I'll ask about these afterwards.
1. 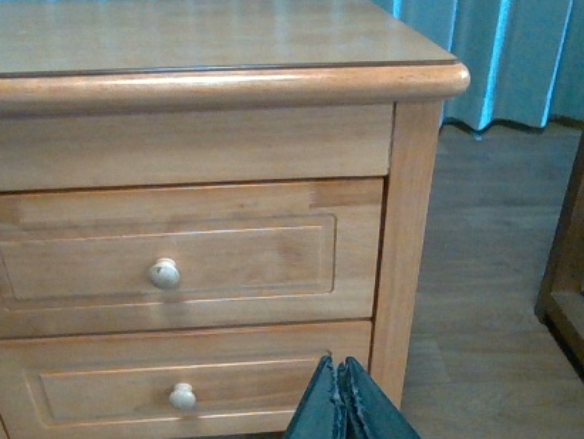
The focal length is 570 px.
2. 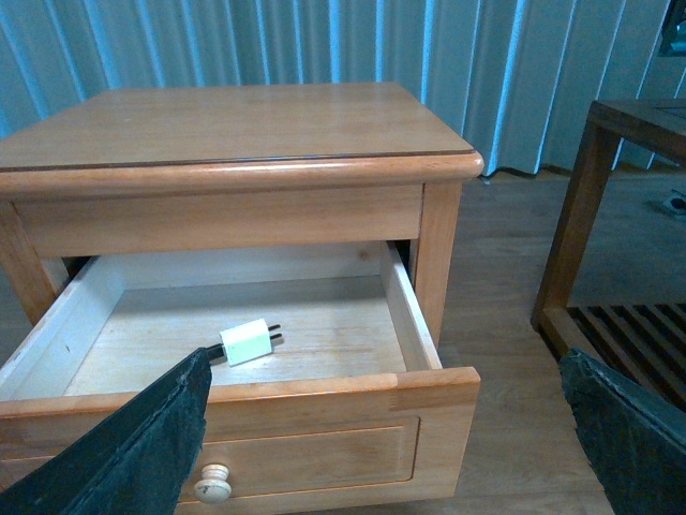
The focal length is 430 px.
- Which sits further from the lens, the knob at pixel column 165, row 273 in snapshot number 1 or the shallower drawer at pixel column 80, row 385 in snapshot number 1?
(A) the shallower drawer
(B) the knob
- (A)
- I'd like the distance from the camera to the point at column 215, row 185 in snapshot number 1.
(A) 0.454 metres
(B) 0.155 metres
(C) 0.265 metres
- (A)
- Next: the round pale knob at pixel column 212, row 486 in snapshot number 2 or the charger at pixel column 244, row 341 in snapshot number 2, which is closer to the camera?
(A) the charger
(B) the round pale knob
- (B)
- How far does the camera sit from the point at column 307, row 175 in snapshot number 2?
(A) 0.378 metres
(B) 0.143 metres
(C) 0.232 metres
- (A)
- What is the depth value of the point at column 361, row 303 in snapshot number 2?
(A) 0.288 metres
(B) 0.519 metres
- (B)
